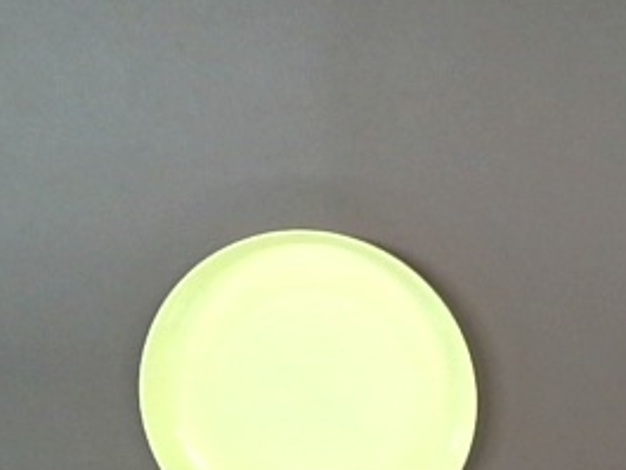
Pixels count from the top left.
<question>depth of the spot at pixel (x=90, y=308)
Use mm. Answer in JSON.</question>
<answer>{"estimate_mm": 546}</answer>
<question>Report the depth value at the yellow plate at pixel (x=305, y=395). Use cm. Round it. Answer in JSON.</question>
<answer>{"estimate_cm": 52}</answer>
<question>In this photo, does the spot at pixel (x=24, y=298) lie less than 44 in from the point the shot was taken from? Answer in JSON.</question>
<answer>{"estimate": true}</answer>
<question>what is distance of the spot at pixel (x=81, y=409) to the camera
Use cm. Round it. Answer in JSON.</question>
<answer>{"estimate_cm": 55}</answer>
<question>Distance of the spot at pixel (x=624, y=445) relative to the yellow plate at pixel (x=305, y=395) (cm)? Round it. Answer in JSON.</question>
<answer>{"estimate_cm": 18}</answer>
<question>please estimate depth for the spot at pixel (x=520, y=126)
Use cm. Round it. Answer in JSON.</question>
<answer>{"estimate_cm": 49}</answer>
